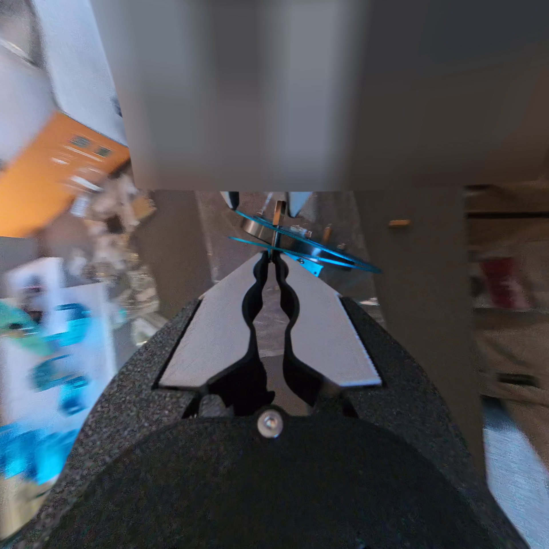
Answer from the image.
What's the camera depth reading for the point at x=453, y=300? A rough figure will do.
about 8 inches
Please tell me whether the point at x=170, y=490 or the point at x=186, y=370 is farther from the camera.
the point at x=186, y=370
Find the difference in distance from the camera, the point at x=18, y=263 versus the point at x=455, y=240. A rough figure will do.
about 8 inches
